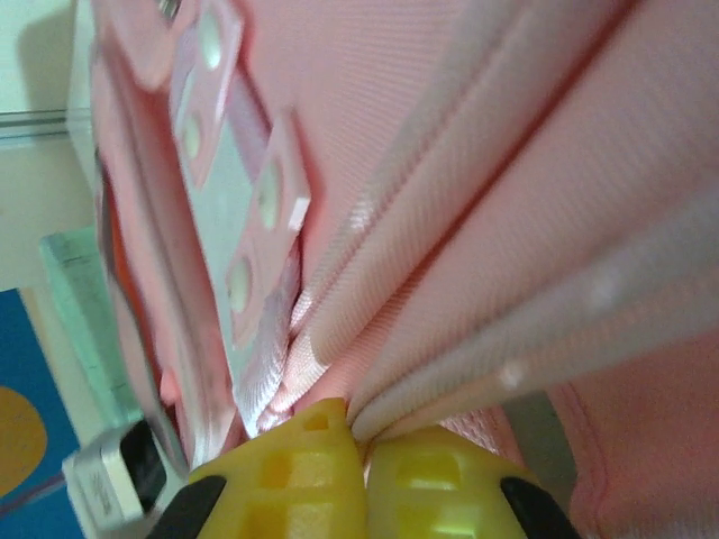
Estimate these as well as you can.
- the spot at 266,469 distance from viewpoint (cm): 6.7
- the spot at 431,402 depth from viewpoint (cm): 7.1
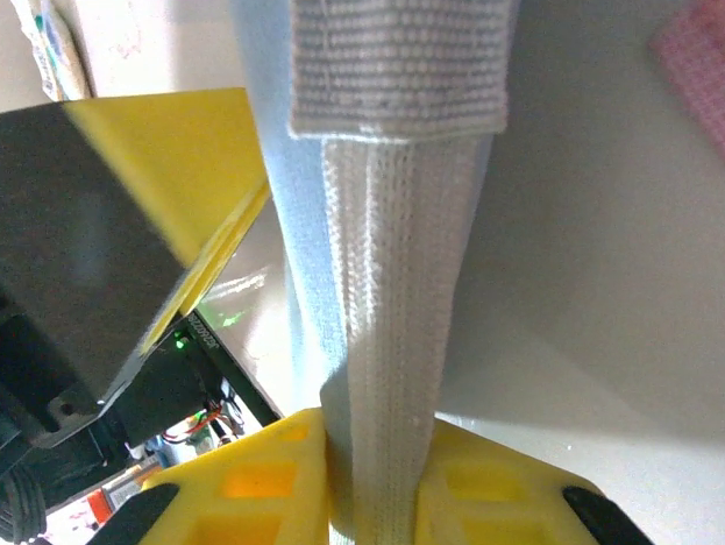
- the spot at 634,474 distance from viewpoint (cm): 9.7
- the spot at 349,281 depth from viewpoint (cm): 5.9
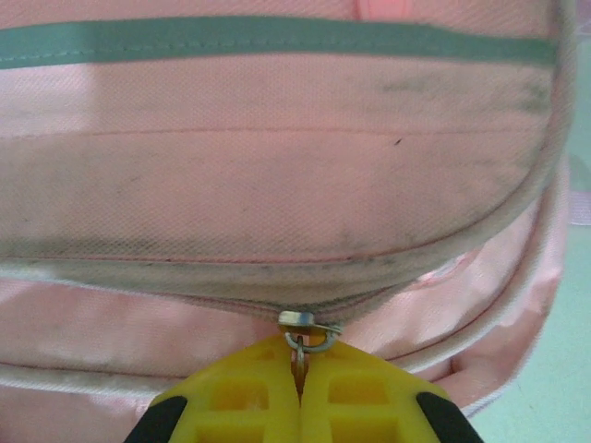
- the spot at 569,339 distance from viewpoint (cm): 23.0
- the spot at 67,364 depth from viewpoint (cm): 9.8
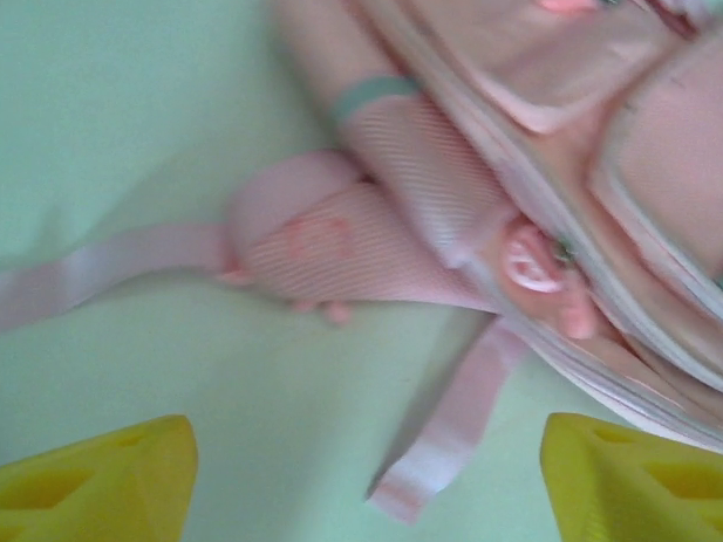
- the spot at 142,296 distance from viewpoint (cm): 21.4
- the spot at 517,304 depth from viewpoint (cm): 21.3
